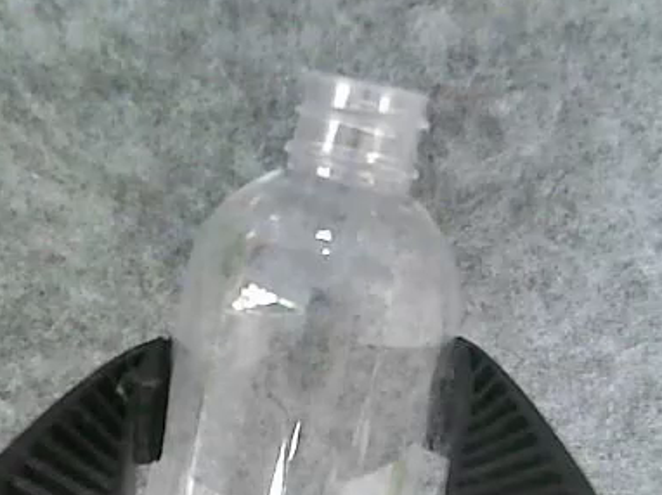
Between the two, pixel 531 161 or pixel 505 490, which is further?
pixel 531 161

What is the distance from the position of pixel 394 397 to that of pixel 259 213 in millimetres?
40

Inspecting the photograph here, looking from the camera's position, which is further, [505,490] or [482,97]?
[482,97]

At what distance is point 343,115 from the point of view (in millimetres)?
133

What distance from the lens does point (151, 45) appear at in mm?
127

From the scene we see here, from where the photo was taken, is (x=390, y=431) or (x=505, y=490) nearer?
(x=505, y=490)

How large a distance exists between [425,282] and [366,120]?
0.03 metres

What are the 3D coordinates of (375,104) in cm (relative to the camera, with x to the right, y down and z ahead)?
(0.7, -2.4, 13.4)

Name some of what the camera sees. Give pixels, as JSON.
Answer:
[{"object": "clear bottle", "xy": [298, 343]}]

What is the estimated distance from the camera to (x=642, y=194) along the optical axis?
0.504 feet

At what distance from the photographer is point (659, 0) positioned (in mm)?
144

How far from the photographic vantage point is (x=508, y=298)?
0.15m

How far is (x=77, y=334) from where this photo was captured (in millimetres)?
136

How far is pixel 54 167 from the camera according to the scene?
12.8 centimetres

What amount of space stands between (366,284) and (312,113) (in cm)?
3.1

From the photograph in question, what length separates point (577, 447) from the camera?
16.6cm

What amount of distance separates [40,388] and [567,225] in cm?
10.1

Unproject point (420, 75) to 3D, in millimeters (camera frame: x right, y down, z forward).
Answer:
(15, -30, 138)
